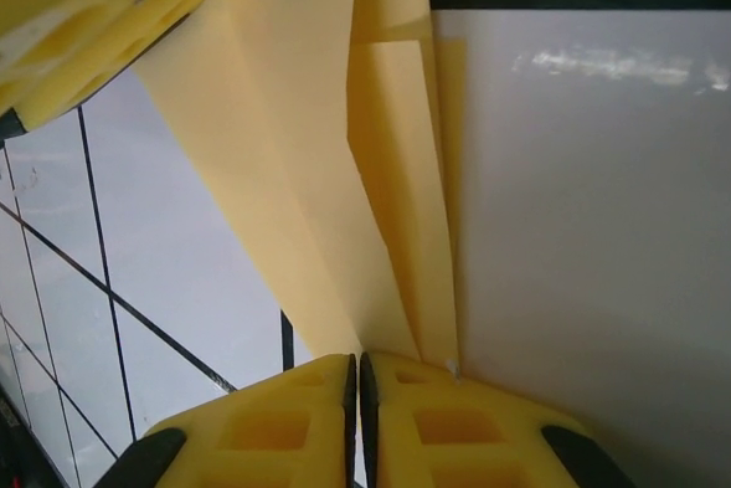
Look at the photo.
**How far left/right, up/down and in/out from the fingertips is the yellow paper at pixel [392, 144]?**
right by 4 millimeters, up by 45 millimeters and forward by 4 millimeters

